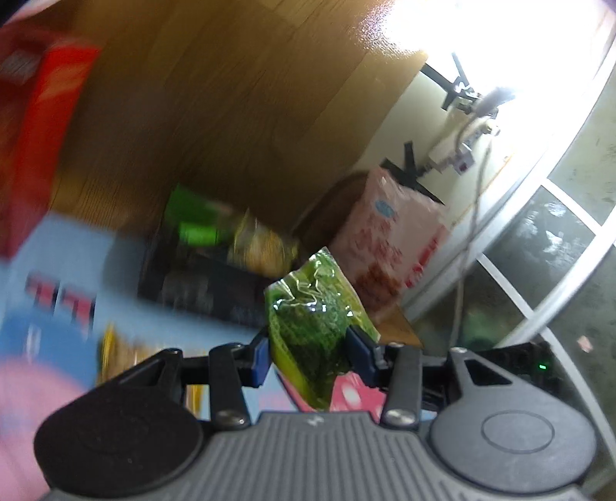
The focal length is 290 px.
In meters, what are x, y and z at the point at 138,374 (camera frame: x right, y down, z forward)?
(-0.056, 0.034, 0.073)

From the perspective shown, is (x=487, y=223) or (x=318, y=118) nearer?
(x=318, y=118)

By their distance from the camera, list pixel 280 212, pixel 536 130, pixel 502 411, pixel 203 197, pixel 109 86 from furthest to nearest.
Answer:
pixel 536 130, pixel 280 212, pixel 203 197, pixel 109 86, pixel 502 411

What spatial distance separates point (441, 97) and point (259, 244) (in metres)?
0.383

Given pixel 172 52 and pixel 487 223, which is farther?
pixel 487 223

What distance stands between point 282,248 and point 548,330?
580 mm

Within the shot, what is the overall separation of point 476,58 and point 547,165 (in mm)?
384

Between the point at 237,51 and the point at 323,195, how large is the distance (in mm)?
252

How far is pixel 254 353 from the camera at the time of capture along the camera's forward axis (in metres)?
0.102

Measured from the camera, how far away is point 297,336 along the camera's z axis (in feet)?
0.456

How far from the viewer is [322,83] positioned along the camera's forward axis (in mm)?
293

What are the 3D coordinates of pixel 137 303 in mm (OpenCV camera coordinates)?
(-177, 39, 245)

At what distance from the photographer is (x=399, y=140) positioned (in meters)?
0.427

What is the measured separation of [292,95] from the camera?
292 millimetres

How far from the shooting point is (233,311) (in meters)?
0.301

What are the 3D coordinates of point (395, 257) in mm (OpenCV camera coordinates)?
(134, -13, 463)

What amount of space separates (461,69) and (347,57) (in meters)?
0.234

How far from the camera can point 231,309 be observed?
299 mm

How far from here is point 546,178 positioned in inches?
20.92

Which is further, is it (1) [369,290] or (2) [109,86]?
(1) [369,290]

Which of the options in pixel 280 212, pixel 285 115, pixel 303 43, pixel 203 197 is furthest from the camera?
pixel 280 212

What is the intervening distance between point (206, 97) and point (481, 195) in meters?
0.655

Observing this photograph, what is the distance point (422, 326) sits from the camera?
2.426ft
